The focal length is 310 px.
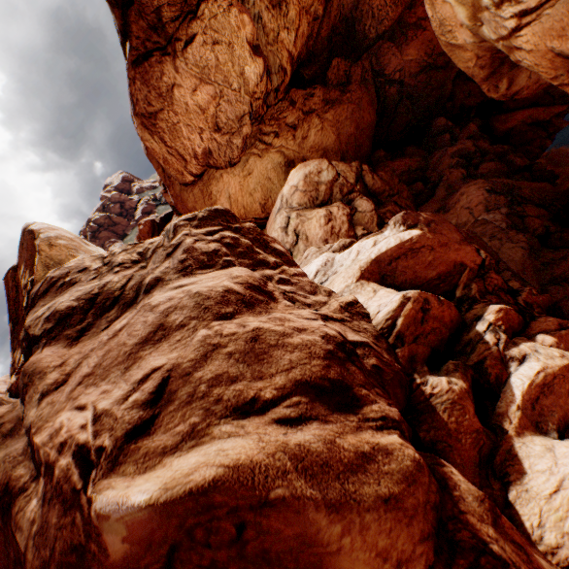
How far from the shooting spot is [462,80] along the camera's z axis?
3749 cm

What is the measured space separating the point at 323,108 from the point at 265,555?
113 feet

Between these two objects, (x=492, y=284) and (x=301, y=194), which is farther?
(x=301, y=194)

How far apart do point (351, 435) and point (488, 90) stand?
1891 cm

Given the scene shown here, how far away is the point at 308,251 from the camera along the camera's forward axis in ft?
61.7

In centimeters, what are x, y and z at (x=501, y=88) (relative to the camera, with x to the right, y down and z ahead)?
(1114, -1000, 1590)

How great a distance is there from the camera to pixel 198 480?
5.46 m

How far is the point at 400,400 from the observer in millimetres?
9011

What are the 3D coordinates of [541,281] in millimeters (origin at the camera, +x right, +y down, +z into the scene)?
(15138, -181, 17831)

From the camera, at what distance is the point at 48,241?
82.3 ft

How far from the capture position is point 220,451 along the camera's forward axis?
5.96 metres

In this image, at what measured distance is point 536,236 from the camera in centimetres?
2198

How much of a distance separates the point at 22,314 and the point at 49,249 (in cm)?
742

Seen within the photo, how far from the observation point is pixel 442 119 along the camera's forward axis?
36.1 m

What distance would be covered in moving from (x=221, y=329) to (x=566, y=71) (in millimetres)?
14179

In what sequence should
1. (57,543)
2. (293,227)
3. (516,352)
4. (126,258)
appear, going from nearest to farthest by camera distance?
(57,543), (516,352), (126,258), (293,227)

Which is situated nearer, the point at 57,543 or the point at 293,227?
the point at 57,543

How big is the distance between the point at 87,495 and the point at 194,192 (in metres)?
29.3

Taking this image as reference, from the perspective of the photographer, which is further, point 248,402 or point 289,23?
point 289,23

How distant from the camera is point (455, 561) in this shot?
5.58 meters

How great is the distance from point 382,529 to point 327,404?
248 cm

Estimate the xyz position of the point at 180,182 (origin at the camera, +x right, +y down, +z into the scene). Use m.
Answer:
(-10.22, -10.02, 31.25)

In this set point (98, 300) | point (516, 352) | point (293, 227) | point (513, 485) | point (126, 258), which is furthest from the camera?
point (293, 227)
